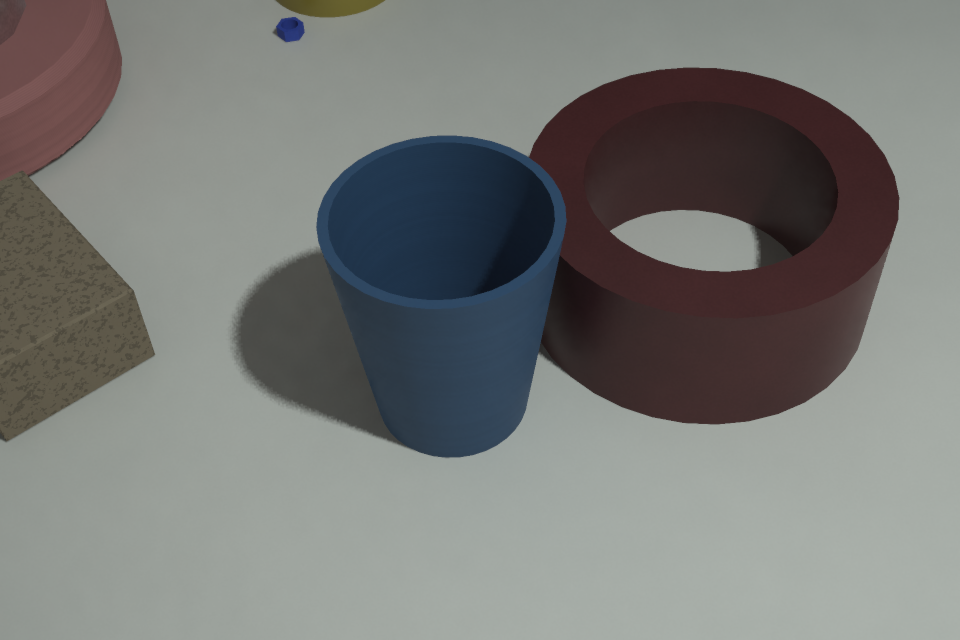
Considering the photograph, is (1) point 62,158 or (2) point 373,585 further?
(1) point 62,158

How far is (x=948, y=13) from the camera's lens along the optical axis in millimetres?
514

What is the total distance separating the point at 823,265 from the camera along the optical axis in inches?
13.98

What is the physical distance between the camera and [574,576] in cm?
34.5

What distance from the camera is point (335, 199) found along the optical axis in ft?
1.107

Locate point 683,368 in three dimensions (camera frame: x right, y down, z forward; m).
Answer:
(0.058, 0.014, 0.361)

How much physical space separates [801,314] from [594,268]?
0.192ft

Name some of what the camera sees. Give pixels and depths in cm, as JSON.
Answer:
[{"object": "nut", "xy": [290, 29], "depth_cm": 50.9}]

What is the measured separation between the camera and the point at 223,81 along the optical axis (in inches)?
19.52

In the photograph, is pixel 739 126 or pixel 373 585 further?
pixel 739 126

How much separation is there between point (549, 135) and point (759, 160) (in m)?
0.073

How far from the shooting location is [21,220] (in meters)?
0.399

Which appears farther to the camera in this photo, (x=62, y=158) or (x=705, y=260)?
(x=62, y=158)

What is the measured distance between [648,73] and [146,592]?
0.226m

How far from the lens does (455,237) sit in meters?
0.372

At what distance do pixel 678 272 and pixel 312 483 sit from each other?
0.122m

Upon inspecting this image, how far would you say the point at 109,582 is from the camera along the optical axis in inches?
13.69

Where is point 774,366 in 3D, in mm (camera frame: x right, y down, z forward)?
(85, 13, 362)
